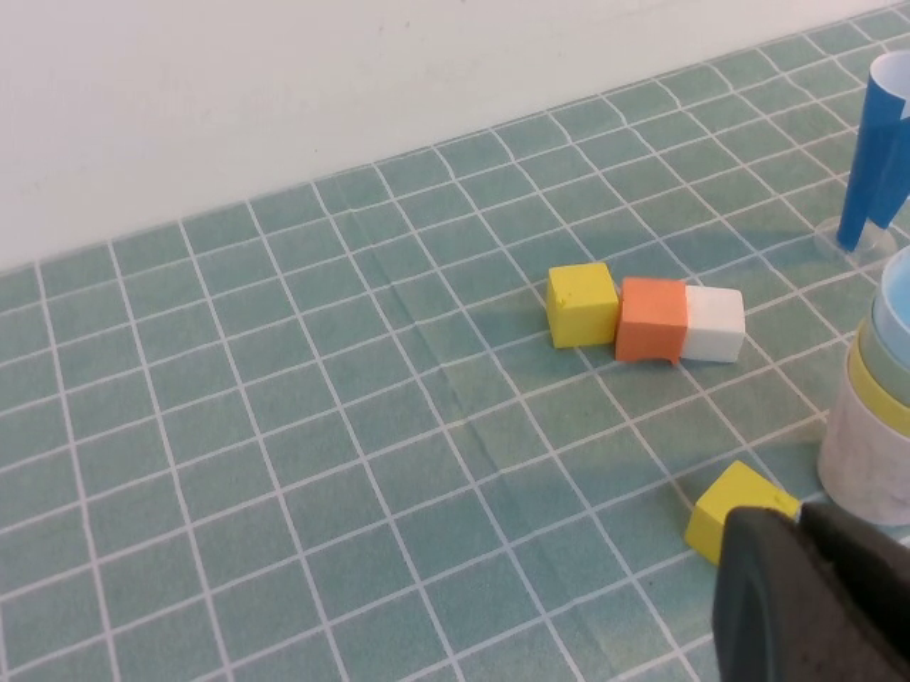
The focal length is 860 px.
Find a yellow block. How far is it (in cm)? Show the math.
Position in the image: (583, 301)
Edges: (579, 264), (586, 343)
Apparent size = sqrt((586 - 579)^2 + (343 - 264)^2) = 79 px
Real size ≈ 4.7 cm
Distance from the camera = focal length * real size / apparent size = 860 * 4.7 / 79 = 51.2 cm
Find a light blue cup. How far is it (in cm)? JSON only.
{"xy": [889, 290], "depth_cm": 35.0}
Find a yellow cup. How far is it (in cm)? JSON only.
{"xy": [876, 398], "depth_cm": 37.3}
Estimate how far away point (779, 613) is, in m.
0.088
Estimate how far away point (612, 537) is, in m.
0.438
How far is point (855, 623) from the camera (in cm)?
8.5
